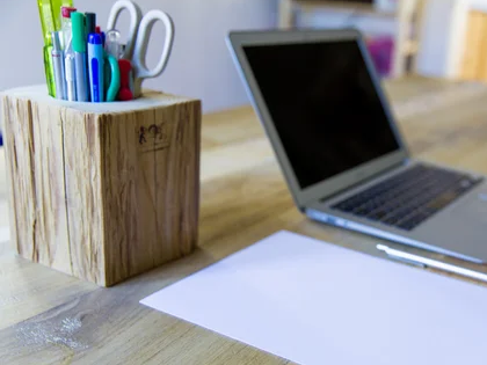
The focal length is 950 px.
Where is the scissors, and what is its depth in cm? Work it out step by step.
Pixel: (142, 41)
Edge pixels: (132, 1), (142, 93)
Size in the image = √((142 − 132)² + (93 − 1)²) = 93 px
Real size ≈ 7.6 cm
Depth = focal length × real size / size in the image = 950 × 7.6 / 93 = 77.6 cm
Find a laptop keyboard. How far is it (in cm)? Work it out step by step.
Pixel: (408, 196)
Edge pixels: (333, 207), (480, 180)
Size in the image = √((480 − 333)² + (207 − 180)²) = 149 px
Real size ≈ 15.7 cm
Depth = focal length × real size / size in the image = 950 × 15.7 / 149 = 100.1 cm
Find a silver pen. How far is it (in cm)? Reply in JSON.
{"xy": [444, 267], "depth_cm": 84.9}
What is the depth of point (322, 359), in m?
0.70
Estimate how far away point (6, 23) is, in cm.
89.0
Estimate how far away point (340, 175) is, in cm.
98.9
